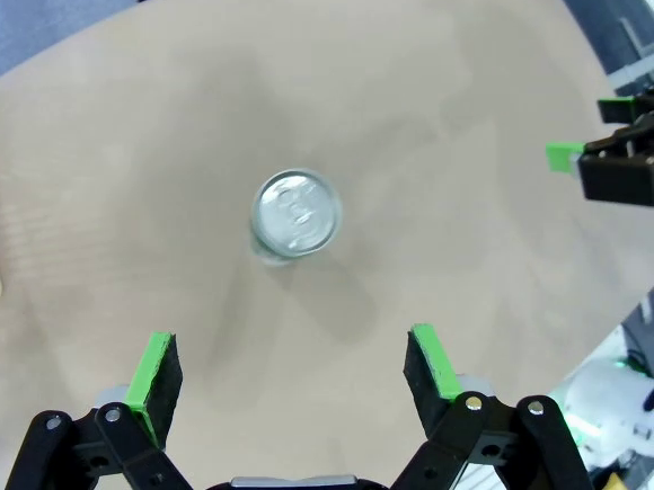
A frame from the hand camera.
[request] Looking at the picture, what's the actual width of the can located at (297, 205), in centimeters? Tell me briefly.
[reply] The real width of the can located at (297, 205) is roughly 5.4 centimeters.
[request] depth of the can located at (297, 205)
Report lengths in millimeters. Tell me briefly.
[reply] The depth of the can located at (297, 205) is 243 millimeters.
